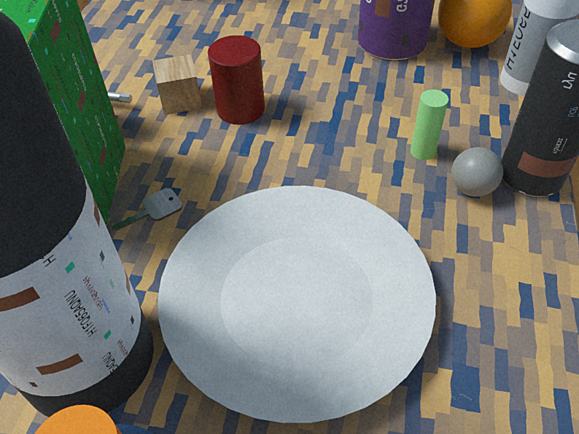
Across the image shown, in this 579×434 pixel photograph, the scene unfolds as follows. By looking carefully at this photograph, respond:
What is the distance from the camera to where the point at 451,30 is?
579 mm

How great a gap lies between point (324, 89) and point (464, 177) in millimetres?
183

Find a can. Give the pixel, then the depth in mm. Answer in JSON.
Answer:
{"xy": [548, 117], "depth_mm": 407}

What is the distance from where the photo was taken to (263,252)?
43.3 centimetres

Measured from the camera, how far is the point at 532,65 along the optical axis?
0.526 m

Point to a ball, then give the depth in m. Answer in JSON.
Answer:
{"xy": [477, 172], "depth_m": 0.441}

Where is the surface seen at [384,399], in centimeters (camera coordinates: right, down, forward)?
(6.0, 11.6, 36.1)

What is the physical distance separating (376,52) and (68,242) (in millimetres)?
423

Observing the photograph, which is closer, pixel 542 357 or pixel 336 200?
pixel 542 357

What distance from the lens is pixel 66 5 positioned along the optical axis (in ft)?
1.279

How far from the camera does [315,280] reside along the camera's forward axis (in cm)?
41.6

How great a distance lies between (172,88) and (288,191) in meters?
0.162

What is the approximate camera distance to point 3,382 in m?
0.375

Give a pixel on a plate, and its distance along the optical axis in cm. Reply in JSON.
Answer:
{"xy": [297, 304], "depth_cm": 40.3}

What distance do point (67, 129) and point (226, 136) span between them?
16.9 centimetres

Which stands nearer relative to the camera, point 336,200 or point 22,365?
point 22,365

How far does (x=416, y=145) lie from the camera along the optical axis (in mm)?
492

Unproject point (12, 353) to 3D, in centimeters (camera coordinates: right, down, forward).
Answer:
(-13.9, 6.9, 28.5)

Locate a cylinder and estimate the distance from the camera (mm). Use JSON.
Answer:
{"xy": [429, 124], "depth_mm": 468}

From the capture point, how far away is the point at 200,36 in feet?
2.073

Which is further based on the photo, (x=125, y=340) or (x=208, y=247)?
(x=208, y=247)
